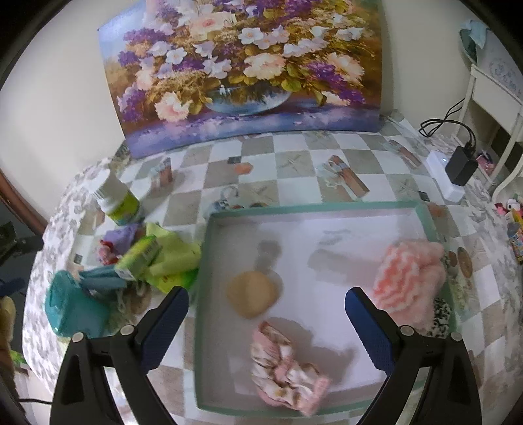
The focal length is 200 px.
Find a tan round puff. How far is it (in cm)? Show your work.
Pixel: (252, 293)
Edges: (236, 275), (267, 309)
Size in the image = √((267 - 236)² + (309 - 275)²) = 46 px
True size ≈ 5.1 cm
Distance from the camera = focal length × true size / size in the image = 200 × 5.1 / 46 = 22.2 cm
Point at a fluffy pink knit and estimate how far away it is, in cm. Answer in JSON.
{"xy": [412, 278], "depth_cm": 15.2}
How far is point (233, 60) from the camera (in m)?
0.273
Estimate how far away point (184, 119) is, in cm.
35.7
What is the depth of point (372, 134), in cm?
36.2
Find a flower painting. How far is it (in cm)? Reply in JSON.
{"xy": [242, 72], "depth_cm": 29.3}
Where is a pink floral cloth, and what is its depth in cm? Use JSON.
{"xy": [288, 366], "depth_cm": 15.3}
